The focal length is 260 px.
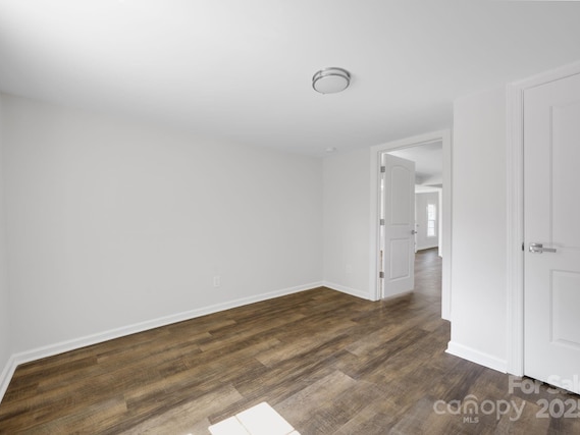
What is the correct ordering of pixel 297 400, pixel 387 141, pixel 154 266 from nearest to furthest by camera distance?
1. pixel 297 400
2. pixel 154 266
3. pixel 387 141

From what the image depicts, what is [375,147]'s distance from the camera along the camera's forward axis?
3831mm

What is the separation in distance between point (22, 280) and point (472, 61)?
12.6ft

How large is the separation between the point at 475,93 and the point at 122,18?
256 centimetres

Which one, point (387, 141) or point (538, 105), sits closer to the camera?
point (538, 105)

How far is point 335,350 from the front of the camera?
2409 mm

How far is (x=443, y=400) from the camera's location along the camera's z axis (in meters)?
1.75

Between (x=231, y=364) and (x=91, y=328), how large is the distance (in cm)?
148

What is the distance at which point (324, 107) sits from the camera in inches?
97.9

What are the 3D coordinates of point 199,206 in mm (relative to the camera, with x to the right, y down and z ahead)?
(-1123, -140, 3235)

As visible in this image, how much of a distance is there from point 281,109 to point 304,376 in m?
2.32

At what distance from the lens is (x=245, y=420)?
5.18 feet

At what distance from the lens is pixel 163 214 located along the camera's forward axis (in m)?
2.96

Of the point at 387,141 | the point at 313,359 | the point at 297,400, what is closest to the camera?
the point at 297,400

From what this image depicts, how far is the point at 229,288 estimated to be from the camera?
351cm

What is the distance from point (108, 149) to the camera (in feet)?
8.61

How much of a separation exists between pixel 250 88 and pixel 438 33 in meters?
1.31

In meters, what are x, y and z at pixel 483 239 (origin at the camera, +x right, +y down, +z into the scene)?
(1.59, 0.18, 2.18)

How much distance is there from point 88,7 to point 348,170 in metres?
3.51

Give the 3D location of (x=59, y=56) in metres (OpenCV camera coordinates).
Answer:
(-1.48, -1.03, 1.67)

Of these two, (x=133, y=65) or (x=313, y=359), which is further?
(x=313, y=359)

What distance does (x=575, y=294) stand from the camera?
5.89ft

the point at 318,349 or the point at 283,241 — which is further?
the point at 283,241
